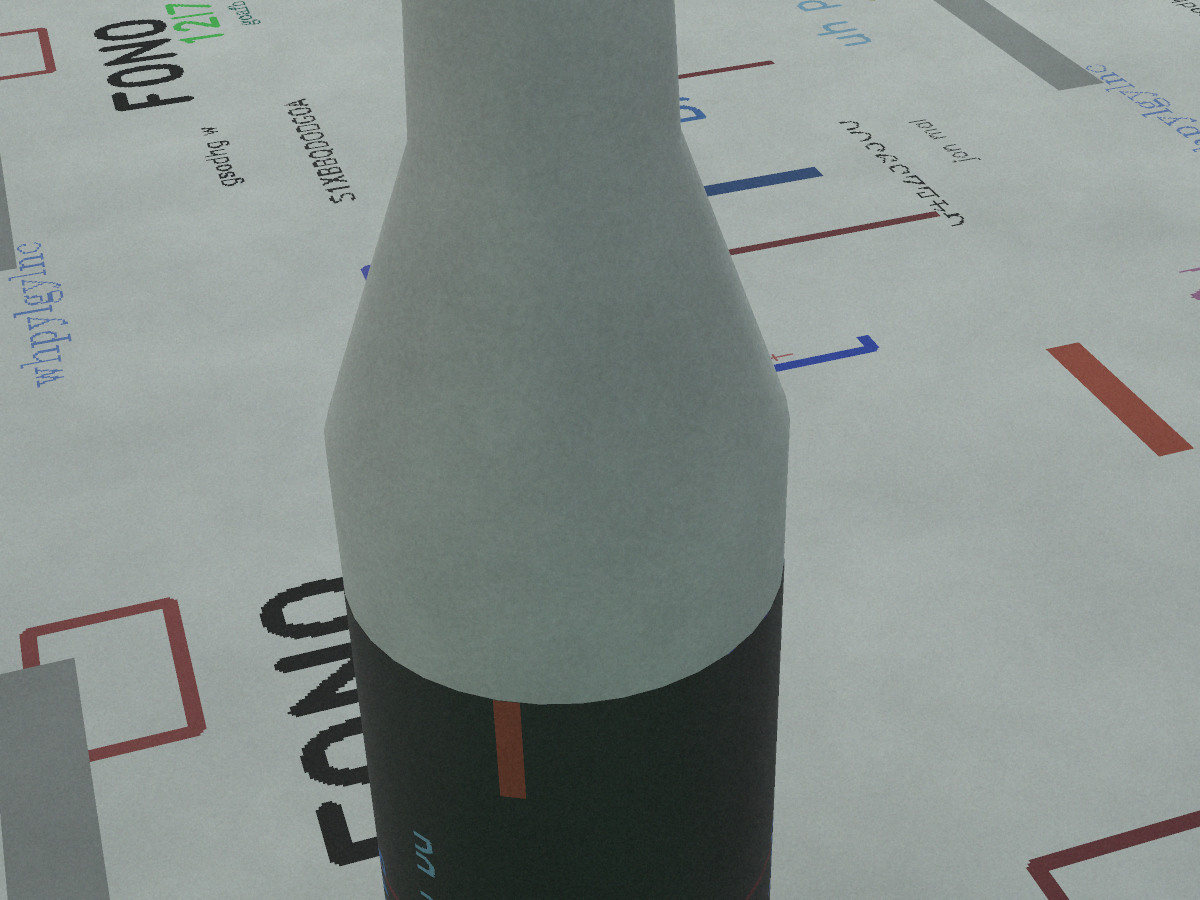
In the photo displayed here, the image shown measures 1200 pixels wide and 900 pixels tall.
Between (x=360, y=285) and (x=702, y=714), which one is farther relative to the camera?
(x=360, y=285)

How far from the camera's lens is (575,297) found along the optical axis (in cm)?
20.0

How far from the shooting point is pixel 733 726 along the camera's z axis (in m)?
0.236

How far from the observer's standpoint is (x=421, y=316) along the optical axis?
206mm

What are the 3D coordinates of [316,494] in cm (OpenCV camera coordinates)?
(-7.2, 1.1, 45.5)

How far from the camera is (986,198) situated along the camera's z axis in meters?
0.581

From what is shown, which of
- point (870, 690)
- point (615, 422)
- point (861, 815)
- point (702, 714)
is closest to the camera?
point (615, 422)

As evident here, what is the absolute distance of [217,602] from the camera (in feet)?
1.380

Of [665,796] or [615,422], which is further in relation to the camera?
[665,796]

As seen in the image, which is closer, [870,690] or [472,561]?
[472,561]

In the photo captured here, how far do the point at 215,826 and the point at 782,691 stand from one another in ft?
0.403

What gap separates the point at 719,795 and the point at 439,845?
0.126 feet

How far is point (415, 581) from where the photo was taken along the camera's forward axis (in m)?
0.217

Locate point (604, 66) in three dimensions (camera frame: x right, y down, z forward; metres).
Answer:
(0.000, -0.041, 0.191)

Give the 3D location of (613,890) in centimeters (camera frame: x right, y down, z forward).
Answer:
(0.2, 5.9, 24.1)

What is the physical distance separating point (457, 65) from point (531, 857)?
105mm

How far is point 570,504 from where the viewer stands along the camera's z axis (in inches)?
8.12

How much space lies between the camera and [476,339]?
0.665ft

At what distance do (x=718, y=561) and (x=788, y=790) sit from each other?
0.527ft

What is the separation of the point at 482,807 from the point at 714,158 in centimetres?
40.7

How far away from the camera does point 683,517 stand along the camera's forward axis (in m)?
0.211

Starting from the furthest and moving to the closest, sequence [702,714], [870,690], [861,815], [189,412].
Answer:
1. [189,412]
2. [870,690]
3. [861,815]
4. [702,714]

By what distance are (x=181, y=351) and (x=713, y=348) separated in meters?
0.331
